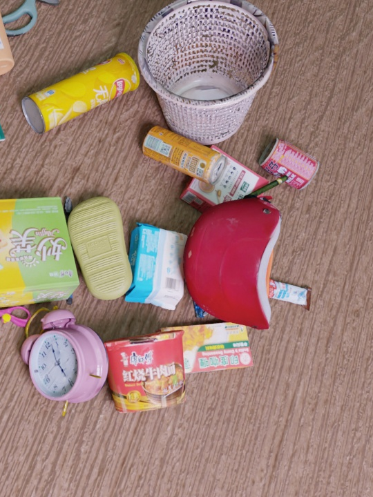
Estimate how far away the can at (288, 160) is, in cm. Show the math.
Edge pixels: (265, 148), (313, 177)
True size across the line of sight ≈ 10.7 cm
Size in the image = sqrt((313 - 265)^2 + (177 - 148)^2) = 56 px
Focal length ≈ 630 px
Distance = focal length * true size / size in the image = 630 * 10.7 / 56 = 120.4 cm
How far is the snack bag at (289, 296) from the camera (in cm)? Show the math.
Edge pixels: (268, 289), (310, 299)
True size across the line of sight ≈ 7.7 cm
Size in the image = sqrt((310 - 268)^2 + (299 - 289)^2) = 43 px
Distance = focal length * true size / size in the image = 630 * 7.7 / 43 = 112.8 cm
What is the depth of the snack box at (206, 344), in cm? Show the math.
Edge pixels: (161, 329), (252, 364)
True size across the line of sight ≈ 16.4 cm
Size in the image = sqrt((252 - 161)^2 + (364 - 329)^2) = 97 px
Distance = focal length * true size / size in the image = 630 * 16.4 / 97 = 106.5 cm
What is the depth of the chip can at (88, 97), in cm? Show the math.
Edge pixels: (26, 119), (137, 67)
True size across the line of sight ≈ 21.9 cm
Size in the image = sqrt((137 - 26)^2 + (119 - 67)^2) = 123 px
Distance = focal length * true size / size in the image = 630 * 21.9 / 123 = 112.2 cm
